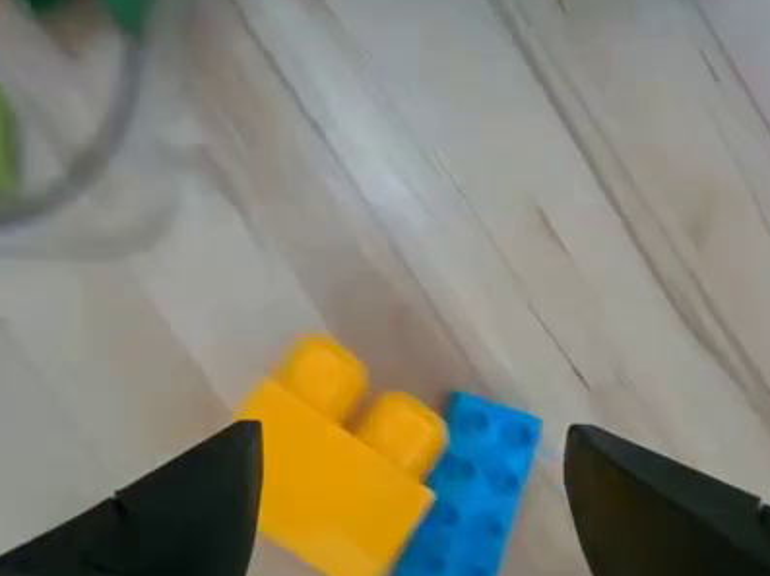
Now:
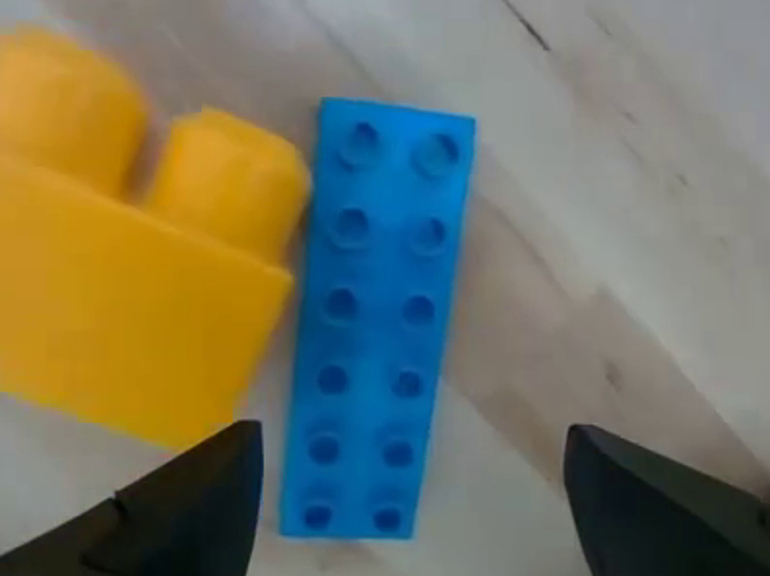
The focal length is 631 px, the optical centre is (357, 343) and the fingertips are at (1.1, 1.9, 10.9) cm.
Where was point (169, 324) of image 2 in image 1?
[361, 508]
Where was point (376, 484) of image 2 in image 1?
out of view
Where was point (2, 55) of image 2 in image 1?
[306, 348]
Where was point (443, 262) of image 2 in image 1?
[511, 501]
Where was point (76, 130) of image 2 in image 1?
[335, 393]
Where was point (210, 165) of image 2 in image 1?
[393, 419]
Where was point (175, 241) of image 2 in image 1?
[374, 460]
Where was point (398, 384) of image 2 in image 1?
[472, 574]
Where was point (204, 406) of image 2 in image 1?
[368, 563]
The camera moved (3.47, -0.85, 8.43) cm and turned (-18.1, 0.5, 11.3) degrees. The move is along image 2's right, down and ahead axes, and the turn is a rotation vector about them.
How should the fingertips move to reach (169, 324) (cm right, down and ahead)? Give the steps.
In image 1: (361, 508)
Lens distortion: small
Without the rotation = (361, 508) rotated by (18.1, -0.5, -11.3) degrees = (367, 303)
Disparity in x = 367 - 169 = 198 px
Pixels from centre = 367 - 357 = 10 px
Depth = (focal length · move right - pixels from centre · move ahead) / disparity = (631 · 3.47 - 10 · 8.43) / 198 = (2189.57 - 84.3) / 198 = 2105.27 / 198 = 10.6 cm
Right of the camera = (x - centre x) · depth / focal length = (169 - 357) · 10.6 / 631 = -3.2 cm
Down from the camera = (y - centre y) · depth / focal length = (324 - 343) · 10.6 / 631 = -0.3 cm
Offset = (right, down, depth) - fingertips = (-3.2, -0.3, 10.6) - (1.1, 1.9, 10.9) = (-4.3, -2.2, -0.3) cm
Between the fingers? no
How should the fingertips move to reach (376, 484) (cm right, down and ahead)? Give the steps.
In image 1: out of view, so can't triangulate
Depth ≈ 14.1 cm
Right of the camera = (x - centre x) · depth / focal length = (376 - 357) · 14.1 / 631 = 0.4 cm
Down from the camera = (y - centre y) · depth / focal length = (484 - 343) · 14.1 / 631 = 3.2 cm
Offset = (right, down, depth) - fingertips = (0.4, 3.2, 14.1) - (1.1, 1.9, 10.9) = (-0.7, 1.3, 3.2) cm
Between the fingers? no
